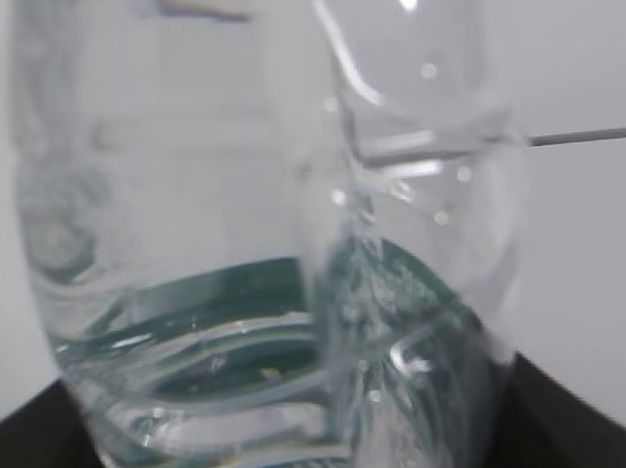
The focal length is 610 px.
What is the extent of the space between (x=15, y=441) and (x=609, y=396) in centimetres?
28.2

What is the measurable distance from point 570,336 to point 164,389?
23.4cm

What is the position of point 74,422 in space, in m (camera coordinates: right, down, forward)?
(-0.030, 0.024, 0.078)

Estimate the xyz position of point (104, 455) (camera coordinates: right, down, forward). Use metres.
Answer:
(-0.027, 0.029, 0.081)

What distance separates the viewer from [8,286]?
10.68 inches

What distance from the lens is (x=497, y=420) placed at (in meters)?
0.08

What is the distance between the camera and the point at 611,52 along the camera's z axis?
285 millimetres

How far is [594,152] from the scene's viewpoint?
0.943 ft

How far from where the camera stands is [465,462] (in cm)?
9.9

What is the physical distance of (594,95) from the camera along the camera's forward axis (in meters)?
0.29

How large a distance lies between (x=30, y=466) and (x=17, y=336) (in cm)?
22.9

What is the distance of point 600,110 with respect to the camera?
28.7 centimetres

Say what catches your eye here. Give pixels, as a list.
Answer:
- bottle (262, 245)

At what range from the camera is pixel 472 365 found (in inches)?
3.73
